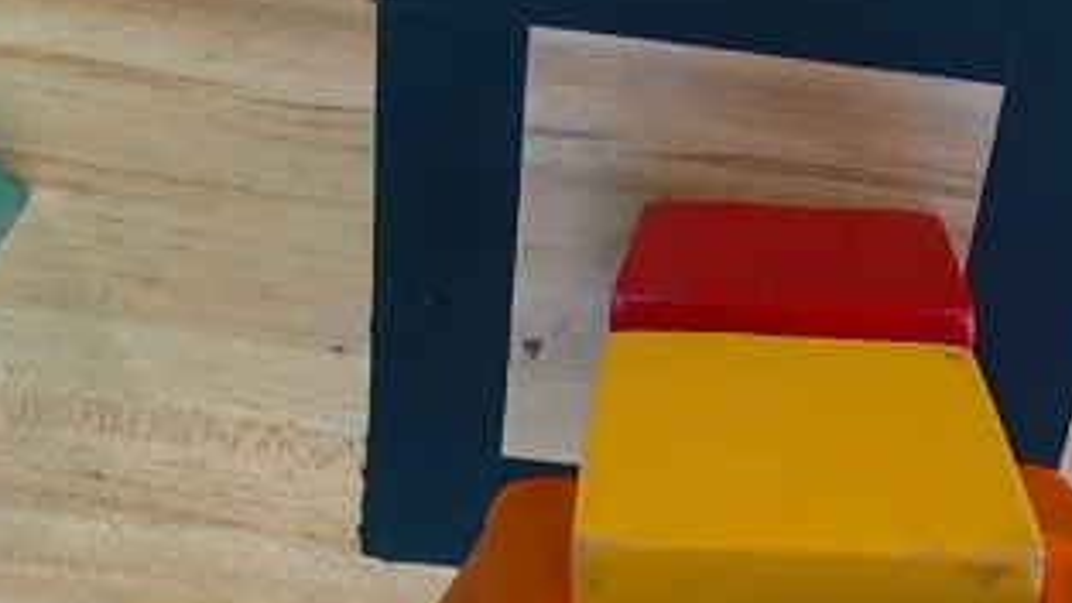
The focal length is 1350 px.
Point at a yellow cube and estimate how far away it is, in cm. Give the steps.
Position in the image: (806, 532)
Endpoints: (573, 589), (1039, 589)
Apparent size = 1039 − 573 = 466 px
True size ≈ 3.9 cm
Distance = focal length × true size ÷ apparent size = 1350 × 3.9 ÷ 466 = 11.3 cm
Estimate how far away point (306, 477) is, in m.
0.203
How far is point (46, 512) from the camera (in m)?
0.207
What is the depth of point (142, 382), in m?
0.197
